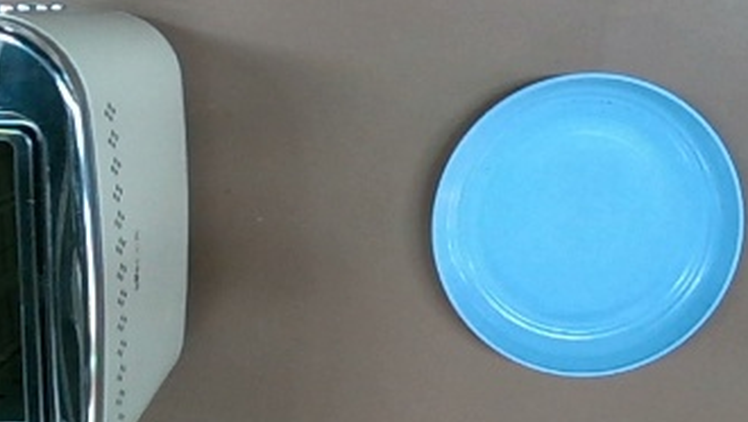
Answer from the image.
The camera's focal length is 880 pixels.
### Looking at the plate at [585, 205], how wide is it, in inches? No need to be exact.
It's about 8 in across.

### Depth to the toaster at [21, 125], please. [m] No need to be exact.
Around 0.38 m.

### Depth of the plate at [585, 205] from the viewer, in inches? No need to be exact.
It's 22 in away.

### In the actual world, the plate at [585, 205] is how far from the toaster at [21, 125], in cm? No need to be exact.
Best guess: 34 cm.

